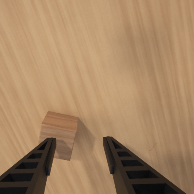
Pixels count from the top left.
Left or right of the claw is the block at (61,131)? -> Left
